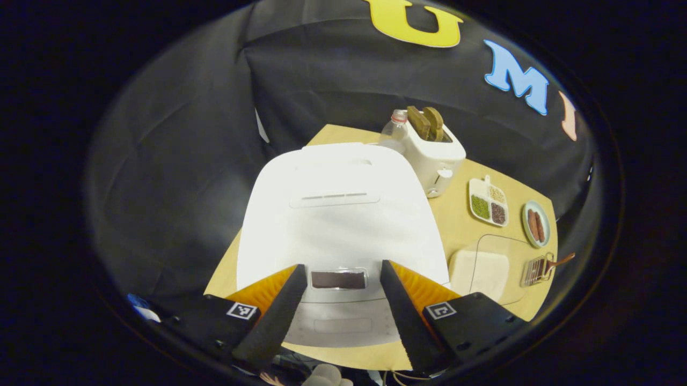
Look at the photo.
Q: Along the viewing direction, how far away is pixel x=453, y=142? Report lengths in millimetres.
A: 350 millimetres or so.
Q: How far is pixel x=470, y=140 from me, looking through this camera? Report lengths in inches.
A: I'd estimate 22.0 inches.
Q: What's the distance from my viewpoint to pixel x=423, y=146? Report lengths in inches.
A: 13.7 inches, roughly.
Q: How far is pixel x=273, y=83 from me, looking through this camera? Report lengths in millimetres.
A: Close to 554 millimetres.
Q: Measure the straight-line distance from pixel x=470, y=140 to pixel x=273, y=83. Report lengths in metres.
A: Approximately 0.911 metres.
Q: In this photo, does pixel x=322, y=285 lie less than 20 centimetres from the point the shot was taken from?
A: yep
